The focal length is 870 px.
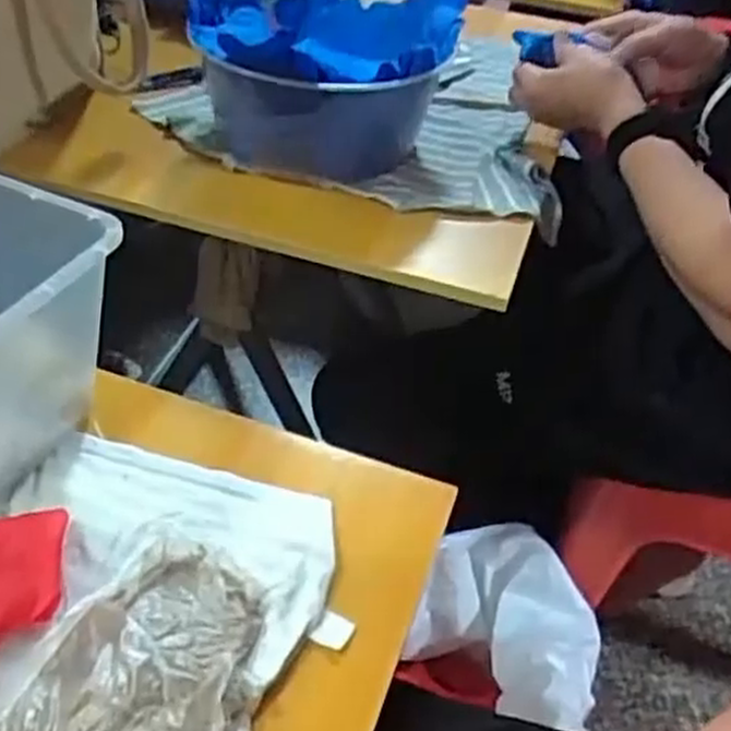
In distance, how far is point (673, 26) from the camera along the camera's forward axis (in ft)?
2.693

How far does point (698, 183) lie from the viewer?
663 millimetres

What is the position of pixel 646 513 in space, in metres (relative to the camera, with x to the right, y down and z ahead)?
(0.267, 0.140, 0.857)

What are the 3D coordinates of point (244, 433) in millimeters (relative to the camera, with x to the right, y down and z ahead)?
(-82, 46, 590)

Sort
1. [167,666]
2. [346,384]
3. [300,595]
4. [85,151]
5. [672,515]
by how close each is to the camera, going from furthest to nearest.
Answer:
1. [346,384]
2. [672,515]
3. [85,151]
4. [300,595]
5. [167,666]

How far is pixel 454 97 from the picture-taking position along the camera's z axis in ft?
2.910

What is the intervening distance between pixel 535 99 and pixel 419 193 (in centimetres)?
13.1

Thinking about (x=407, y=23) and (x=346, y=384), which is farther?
(x=346, y=384)

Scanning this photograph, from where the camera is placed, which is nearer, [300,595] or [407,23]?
[300,595]

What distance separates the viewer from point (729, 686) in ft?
3.415

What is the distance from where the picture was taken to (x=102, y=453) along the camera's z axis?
1.834ft

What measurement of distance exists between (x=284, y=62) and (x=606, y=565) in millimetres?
588

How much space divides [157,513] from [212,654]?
10.7 centimetres

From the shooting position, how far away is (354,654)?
0.475 m

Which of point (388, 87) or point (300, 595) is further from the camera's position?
point (388, 87)

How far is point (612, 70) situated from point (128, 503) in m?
0.535

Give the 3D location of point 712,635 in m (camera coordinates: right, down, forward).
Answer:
(0.416, 0.324, 1.089)

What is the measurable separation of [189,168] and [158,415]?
0.262m

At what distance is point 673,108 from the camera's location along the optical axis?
2.682 feet

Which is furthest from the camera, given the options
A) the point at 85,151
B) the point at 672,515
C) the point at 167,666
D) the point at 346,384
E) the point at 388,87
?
the point at 346,384

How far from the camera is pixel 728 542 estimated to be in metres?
0.853

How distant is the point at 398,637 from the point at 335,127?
407 mm

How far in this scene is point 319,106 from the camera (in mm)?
677
